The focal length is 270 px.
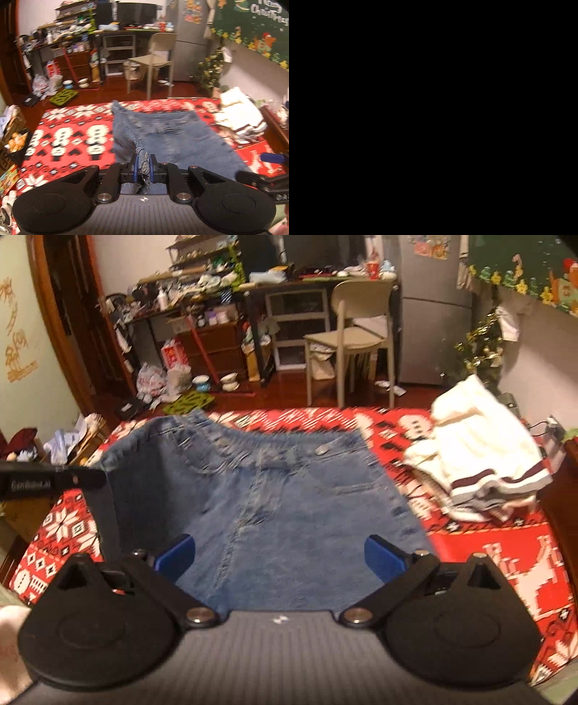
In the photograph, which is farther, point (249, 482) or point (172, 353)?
point (172, 353)

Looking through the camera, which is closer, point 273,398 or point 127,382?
point 273,398

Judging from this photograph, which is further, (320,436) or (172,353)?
(172,353)

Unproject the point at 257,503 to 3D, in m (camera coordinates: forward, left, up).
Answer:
(0.379, 0.031, -0.045)

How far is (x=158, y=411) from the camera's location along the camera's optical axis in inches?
74.17

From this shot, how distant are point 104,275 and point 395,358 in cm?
277.3

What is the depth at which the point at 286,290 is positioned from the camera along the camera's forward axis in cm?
161.6

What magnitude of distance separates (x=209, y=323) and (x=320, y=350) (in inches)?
33.47

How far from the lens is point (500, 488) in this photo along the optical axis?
0.275m

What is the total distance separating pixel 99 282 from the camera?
138.0cm

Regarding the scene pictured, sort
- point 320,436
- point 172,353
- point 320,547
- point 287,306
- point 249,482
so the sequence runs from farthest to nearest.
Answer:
point 172,353 > point 287,306 > point 320,436 > point 249,482 > point 320,547

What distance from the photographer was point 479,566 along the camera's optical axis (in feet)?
0.229

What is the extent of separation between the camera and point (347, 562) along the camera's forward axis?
0.291 meters

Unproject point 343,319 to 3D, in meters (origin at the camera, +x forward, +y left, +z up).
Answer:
(0.994, -0.274, 0.652)

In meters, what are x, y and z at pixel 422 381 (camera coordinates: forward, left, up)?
(1.591, -0.984, 0.618)

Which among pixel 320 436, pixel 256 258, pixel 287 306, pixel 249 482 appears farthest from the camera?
pixel 287 306

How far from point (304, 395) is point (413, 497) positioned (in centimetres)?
144.3

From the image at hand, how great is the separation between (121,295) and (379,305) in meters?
2.238

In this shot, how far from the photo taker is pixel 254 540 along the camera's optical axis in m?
0.332

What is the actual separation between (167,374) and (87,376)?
49.10 inches

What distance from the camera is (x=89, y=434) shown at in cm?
133.7

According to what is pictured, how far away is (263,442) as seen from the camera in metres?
0.509

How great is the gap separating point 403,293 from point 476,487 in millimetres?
1483
